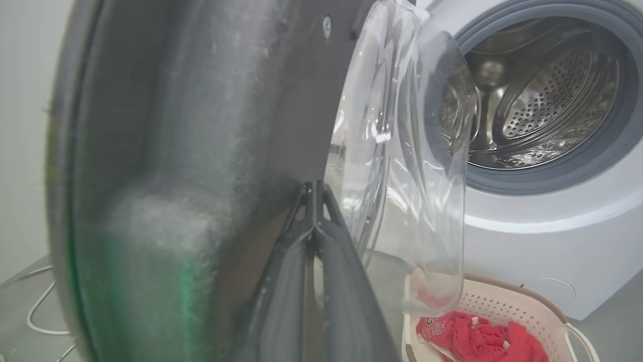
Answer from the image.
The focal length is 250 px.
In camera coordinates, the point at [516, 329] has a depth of 18.9 inches.
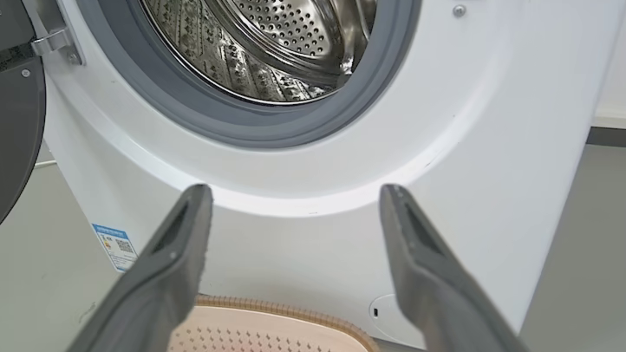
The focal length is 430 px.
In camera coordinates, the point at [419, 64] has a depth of 14.0 inches.
